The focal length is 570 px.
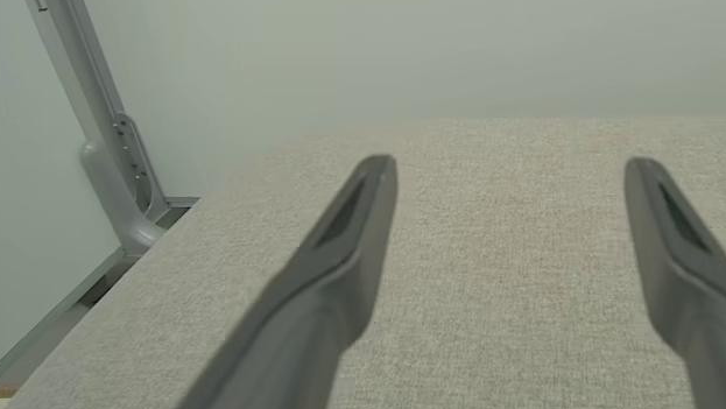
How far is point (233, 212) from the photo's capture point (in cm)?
44.0

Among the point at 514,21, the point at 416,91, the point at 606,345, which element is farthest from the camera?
the point at 416,91

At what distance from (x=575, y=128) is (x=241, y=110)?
0.613 metres

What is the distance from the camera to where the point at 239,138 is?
37.83 inches

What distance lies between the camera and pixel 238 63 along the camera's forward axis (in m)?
0.884

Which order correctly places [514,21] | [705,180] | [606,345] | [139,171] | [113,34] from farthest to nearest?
[139,171]
[113,34]
[514,21]
[705,180]
[606,345]

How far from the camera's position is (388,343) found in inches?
11.38

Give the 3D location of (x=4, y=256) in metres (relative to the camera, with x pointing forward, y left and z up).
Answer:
(0.788, 0.427, -0.060)

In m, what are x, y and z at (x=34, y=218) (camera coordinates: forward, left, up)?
(0.821, 0.411, -0.014)

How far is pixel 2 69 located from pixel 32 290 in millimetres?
281

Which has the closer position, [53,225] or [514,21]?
[514,21]

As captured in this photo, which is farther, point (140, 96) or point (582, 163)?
point (140, 96)

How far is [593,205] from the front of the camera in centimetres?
33.6

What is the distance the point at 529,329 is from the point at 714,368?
212 mm

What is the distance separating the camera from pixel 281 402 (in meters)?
0.071

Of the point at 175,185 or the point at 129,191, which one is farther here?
the point at 175,185

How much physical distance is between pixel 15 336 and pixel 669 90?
0.894 m

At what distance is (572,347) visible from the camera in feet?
0.841

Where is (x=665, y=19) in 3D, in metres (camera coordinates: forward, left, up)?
(0.646, -0.380, 0.234)

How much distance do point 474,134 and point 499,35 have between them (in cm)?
32.8

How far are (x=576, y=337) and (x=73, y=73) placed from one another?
2.677 feet

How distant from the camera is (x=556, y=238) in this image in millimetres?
320

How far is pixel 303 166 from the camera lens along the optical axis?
0.477 metres
